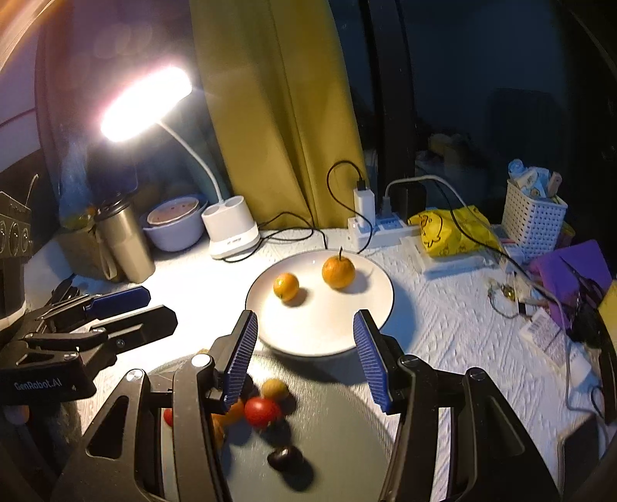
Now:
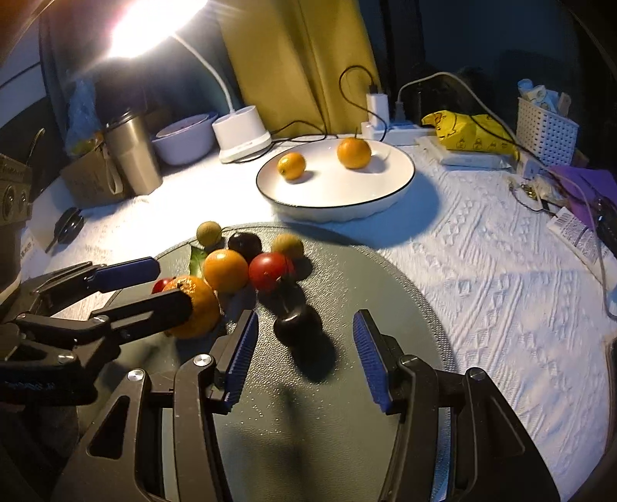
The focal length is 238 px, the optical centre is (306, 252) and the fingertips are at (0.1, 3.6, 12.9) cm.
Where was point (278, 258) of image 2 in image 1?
[268, 406]
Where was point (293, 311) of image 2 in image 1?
[281, 451]
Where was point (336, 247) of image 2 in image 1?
[318, 385]
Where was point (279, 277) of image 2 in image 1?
[269, 422]
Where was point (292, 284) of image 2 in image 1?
[279, 425]
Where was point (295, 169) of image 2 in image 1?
[289, 293]
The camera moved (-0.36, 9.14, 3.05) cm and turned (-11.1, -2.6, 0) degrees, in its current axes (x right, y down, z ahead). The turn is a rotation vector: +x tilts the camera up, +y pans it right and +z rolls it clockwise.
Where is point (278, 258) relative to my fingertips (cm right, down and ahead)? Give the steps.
Same point in image 1: (268, 406)
Lens distortion: too large to triangulate
Depth by eye: about 15.8 cm
Right of the camera = (x - centre x) * depth / focal length = (278 - 306) * 15.8 / 238 = -1.9 cm
Down from the camera = (y - centre y) * depth / focal length = (258 - 252) * 15.8 / 238 = 0.4 cm
From the fingertips = (right, down, depth) - fingertips = (-1.9, 0.4, 15.8) - (0.1, 3.6, 12.9) = (-2.0, -3.2, 2.9) cm
Would closing now pinch that exact spot? no
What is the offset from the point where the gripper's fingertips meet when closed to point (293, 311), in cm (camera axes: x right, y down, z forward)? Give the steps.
Same point in image 1: (281, 451)
Lens distortion: too large to triangulate
Depth by eye: about 13.4 cm
Right of the camera = (x - centre x) * depth / focal length = (293 - 306) * 13.4 / 238 = -0.7 cm
Down from the camera = (y - centre y) * depth / focal length = (311 - 252) * 13.4 / 238 = 3.3 cm
From the fingertips = (right, down, depth) - fingertips = (-0.7, 3.3, 13.4) - (0.1, 3.6, 12.9) = (-0.8, -0.3, 0.5) cm
Would closing now pinch that exact spot? maybe
